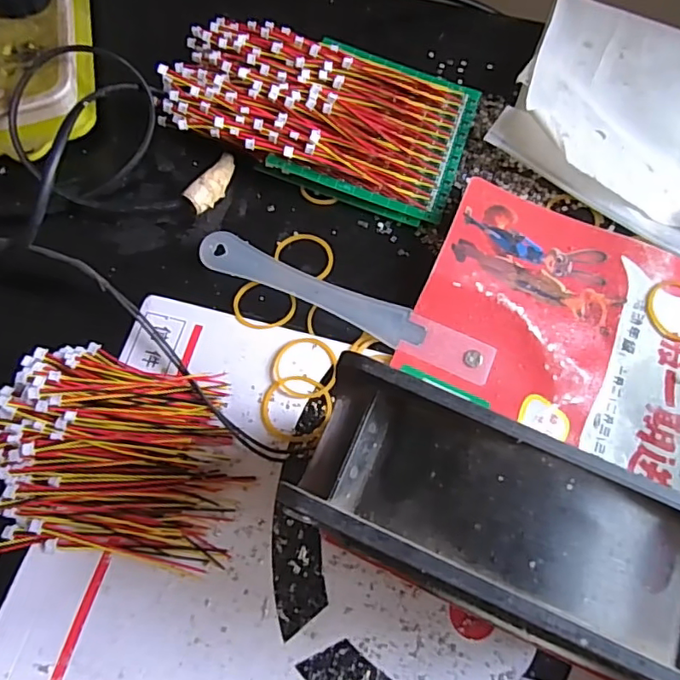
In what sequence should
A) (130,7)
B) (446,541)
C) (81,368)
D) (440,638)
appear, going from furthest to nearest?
(130,7)
(81,368)
(440,638)
(446,541)

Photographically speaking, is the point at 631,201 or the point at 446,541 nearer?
the point at 446,541

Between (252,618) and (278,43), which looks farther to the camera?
(278,43)

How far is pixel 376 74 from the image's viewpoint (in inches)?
11.83

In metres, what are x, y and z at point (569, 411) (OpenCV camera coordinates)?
(0.106, 0.032, 0.255)

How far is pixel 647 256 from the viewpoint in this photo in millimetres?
279

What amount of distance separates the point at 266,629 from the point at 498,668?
0.301 feet

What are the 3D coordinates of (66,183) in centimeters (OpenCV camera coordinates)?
(-14.9, -8.6, 29.4)

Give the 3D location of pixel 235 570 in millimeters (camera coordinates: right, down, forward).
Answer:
(-42, 92, 233)

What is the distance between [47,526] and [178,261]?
13.2 centimetres

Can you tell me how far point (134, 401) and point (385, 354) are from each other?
116 mm

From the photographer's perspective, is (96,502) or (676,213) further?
(676,213)

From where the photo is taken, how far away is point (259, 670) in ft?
0.729

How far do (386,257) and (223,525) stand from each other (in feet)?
0.493

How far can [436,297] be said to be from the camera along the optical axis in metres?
0.266

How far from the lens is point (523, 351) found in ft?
0.857

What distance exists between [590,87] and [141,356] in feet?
0.987

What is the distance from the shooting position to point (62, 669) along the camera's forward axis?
22.0 centimetres

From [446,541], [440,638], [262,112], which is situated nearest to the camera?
[446,541]

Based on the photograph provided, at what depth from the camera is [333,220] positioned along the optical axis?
297 mm

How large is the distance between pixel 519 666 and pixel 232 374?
6.59 inches

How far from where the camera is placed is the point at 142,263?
0.285 metres

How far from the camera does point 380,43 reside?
0.348 m
